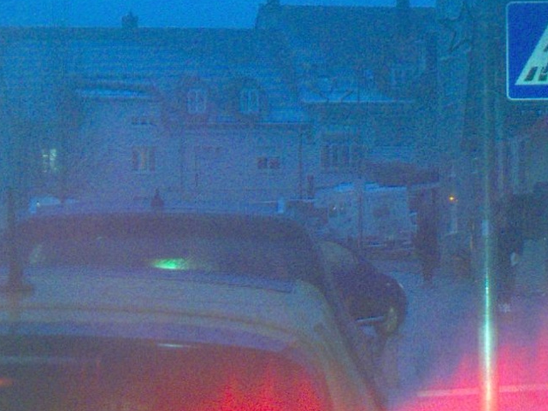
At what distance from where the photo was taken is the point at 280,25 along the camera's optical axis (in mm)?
22293

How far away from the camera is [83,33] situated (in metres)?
72.2

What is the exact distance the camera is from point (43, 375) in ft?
15.3

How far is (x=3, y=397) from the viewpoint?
469cm

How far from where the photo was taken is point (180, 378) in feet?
15.6

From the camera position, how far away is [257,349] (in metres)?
4.92

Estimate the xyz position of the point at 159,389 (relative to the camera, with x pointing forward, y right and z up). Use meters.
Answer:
(4.74, -0.19, -0.30)

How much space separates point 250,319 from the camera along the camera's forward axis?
5183 millimetres

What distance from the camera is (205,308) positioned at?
517 cm

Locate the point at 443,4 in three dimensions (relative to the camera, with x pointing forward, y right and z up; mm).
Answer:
(22426, 1289, 1521)

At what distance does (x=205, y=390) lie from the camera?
478cm
